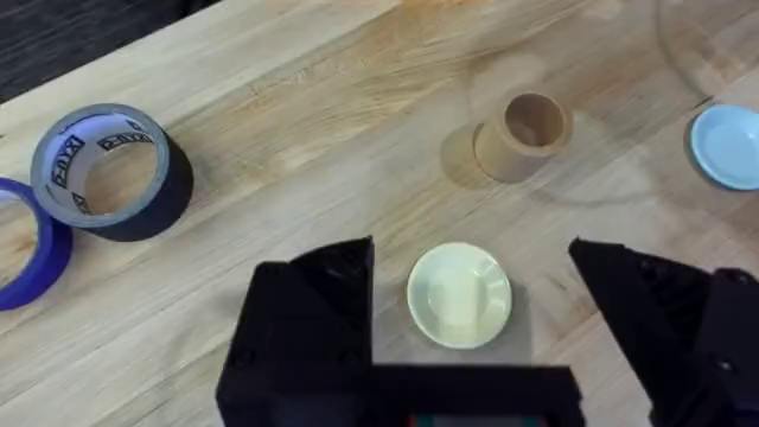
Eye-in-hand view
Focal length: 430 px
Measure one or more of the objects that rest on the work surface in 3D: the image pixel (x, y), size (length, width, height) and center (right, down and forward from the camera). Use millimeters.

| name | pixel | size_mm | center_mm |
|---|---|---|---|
| black tape roll | [64, 155] | [96, 89, 49] | [-193, -27, 322] |
| brown cup | [529, 128] | [61, 53, 58] | [109, -58, 344] |

